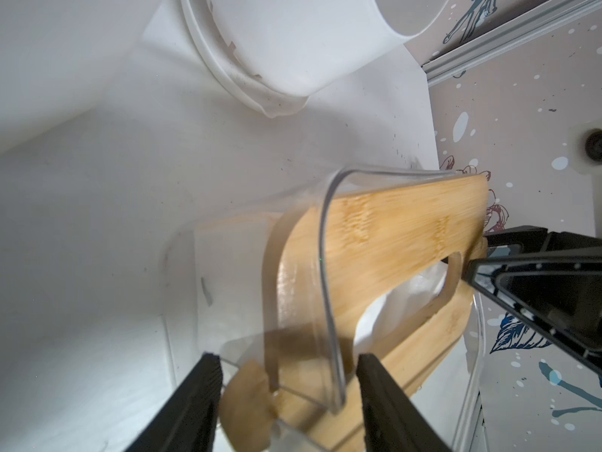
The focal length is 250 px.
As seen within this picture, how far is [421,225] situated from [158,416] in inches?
4.98

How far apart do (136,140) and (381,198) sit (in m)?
0.122

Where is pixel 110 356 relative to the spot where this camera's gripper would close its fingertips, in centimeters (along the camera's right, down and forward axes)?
(-8.0, 0.5, 1.4)

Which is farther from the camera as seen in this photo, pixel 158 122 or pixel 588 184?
pixel 588 184

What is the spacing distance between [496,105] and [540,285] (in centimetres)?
57.3

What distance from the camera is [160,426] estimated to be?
61mm

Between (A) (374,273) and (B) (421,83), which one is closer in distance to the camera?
(A) (374,273)

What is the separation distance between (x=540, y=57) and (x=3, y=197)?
0.821 meters

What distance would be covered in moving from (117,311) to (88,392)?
0.030 meters

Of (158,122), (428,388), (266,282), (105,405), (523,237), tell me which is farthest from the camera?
(428,388)

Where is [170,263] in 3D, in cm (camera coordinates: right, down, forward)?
(-7.0, 1.8, 13.2)

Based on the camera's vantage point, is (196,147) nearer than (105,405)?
No

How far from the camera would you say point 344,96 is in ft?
0.974

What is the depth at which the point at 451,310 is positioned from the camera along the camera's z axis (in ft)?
0.556

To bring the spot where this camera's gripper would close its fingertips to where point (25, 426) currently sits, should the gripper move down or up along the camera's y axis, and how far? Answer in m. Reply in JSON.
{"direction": "down", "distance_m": 0.020}

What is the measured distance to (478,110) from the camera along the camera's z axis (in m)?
0.612

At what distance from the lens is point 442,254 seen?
0.150 metres

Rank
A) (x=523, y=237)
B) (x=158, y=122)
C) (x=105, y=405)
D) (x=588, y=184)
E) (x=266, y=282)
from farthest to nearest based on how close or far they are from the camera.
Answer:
(x=588, y=184)
(x=523, y=237)
(x=158, y=122)
(x=105, y=405)
(x=266, y=282)

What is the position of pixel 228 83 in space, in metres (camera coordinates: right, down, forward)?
(-0.048, -0.087, 0.162)

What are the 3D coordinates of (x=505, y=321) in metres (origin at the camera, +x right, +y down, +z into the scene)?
(0.461, 0.200, 0.596)

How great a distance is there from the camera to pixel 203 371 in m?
0.081

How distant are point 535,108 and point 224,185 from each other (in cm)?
69.7

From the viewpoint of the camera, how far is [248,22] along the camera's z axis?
0.129 meters

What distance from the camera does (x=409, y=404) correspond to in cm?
7.2

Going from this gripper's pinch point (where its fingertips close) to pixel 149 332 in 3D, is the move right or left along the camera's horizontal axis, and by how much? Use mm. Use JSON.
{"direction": "left", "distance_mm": 70}

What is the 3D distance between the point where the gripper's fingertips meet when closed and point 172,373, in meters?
0.073

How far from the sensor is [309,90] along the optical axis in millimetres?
174
